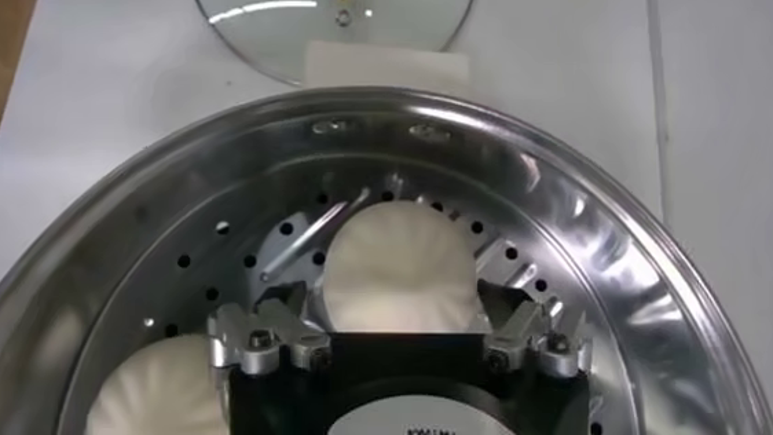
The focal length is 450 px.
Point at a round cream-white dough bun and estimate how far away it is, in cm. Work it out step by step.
Position in the image: (399, 288)
Edges: (326, 267), (475, 267)
Span in the image = 475 − 326 = 149 px
Physical span ≈ 6.9 cm
Depth = focal length × physical span ÷ span in the image = 450 × 6.9 ÷ 149 = 20.8 cm
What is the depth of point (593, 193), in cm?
18.0
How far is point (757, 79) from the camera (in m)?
0.455
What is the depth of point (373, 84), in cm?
20.7
